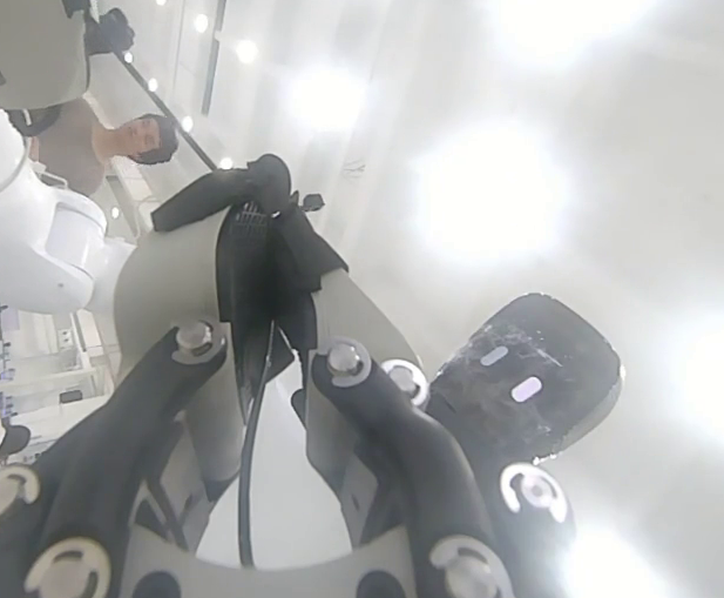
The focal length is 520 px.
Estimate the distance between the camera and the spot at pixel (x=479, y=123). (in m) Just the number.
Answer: 3.7
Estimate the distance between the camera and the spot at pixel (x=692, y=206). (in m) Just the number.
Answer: 3.1
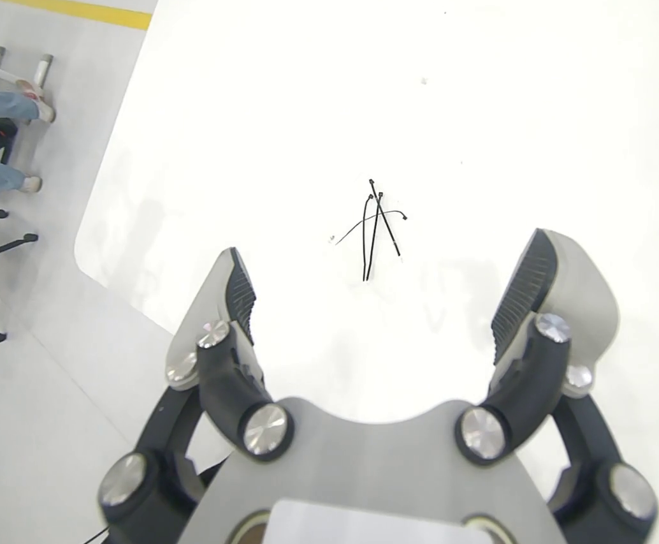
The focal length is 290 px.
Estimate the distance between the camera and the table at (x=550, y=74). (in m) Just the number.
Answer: 0.2
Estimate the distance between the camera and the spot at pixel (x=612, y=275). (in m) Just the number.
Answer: 0.2
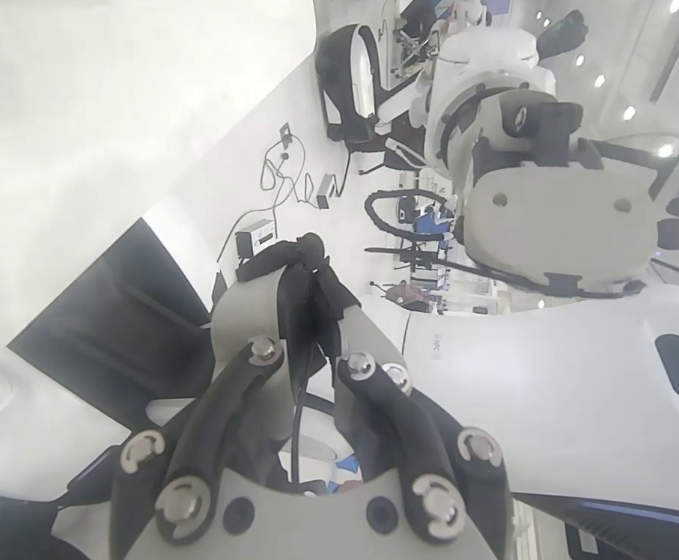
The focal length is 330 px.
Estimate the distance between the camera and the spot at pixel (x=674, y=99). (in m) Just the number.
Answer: 4.3
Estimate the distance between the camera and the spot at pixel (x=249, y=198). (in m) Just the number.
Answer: 1.6
